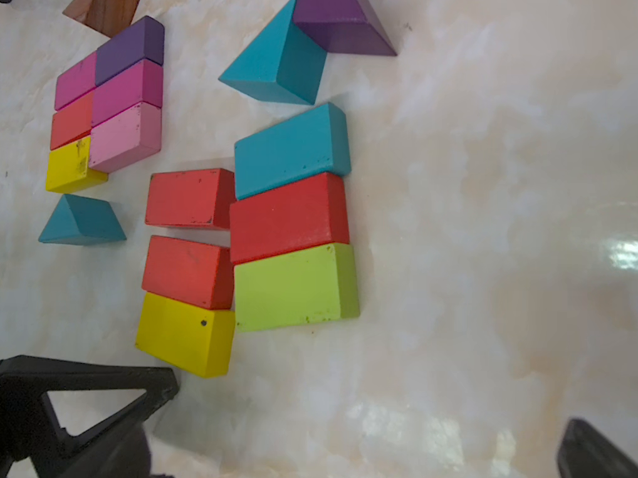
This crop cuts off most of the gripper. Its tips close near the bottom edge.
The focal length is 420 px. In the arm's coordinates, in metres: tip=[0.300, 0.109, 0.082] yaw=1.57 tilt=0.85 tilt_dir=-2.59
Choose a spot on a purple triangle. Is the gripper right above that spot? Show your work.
Purple triangle: at (335, 15)
Where the gripper would land: (457, 397)
Gap right in the image ~ -0.035 m
Gap up in the image ~ 0.143 m
Image right, in the arm's axes = (cos(yaw), sin(yaw)) = (cos(1.57), sin(1.57)) = (0.001, 1.000)
Image up, in the arm's axes = (-sin(yaw), cos(yaw)) = (-1.000, 0.001)
Move = gap right * image right + gap up * image up = -0.035 * (0.001, 1.000) + 0.143 * (-1.000, 0.001) = (-0.143, -0.035) m
Target = tip + move = (0.300, 0.109) + (-0.143, -0.035) = (0.157, 0.074) m
Distance to move = sqrt((-0.143)**2 + (-0.035)**2) = 0.147 m
Lined up (within 0.02 m)? 0.147 >= 0.02, so no
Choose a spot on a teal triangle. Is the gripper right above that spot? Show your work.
Teal triangle: at (256, 67)
Where the gripper would land: (457, 397)
Gap right in the image ~ -0.079 m
Gap up in the image ~ 0.133 m
Image right, in the arm's axes = (cos(yaw), sin(yaw)) = (cos(1.57), sin(1.57)) = (0.001, 1.000)
Image up, in the arm's axes = (-sin(yaw), cos(yaw)) = (-1.000, 0.001)
Move = gap right * image right + gap up * image up = -0.079 * (0.001, 1.000) + 0.133 * (-1.000, 0.001) = (-0.133, -0.079) m
Target = tip + move = (0.300, 0.109) + (-0.133, -0.079) = (0.167, 0.030) m
Distance to move = sqrt((-0.133)**2 + (-0.079)**2) = 0.155 m
Lined up (within 0.02 m)? 0.155 >= 0.02, so no
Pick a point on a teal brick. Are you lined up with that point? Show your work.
Teal brick: at (301, 148)
Where the gripper would land: (457, 397)
Gap right in the image ~ -0.063 m
Gap up in the image ~ 0.098 m
Image right, in the arm's axes = (cos(yaw), sin(yaw)) = (cos(1.57), sin(1.57)) = (0.001, 1.000)
Image up, in the arm's axes = (-sin(yaw), cos(yaw)) = (-1.000, 0.001)
Move = gap right * image right + gap up * image up = -0.063 * (0.001, 1.000) + 0.098 * (-1.000, 0.001) = (-0.098, -0.063) m
Target = tip + move = (0.300, 0.109) + (-0.098, -0.063) = (0.202, 0.046) m
Distance to move = sqrt((-0.098)**2 + (-0.063)**2) = 0.117 m
Lined up (within 0.02 m)? 0.117 >= 0.02, so no
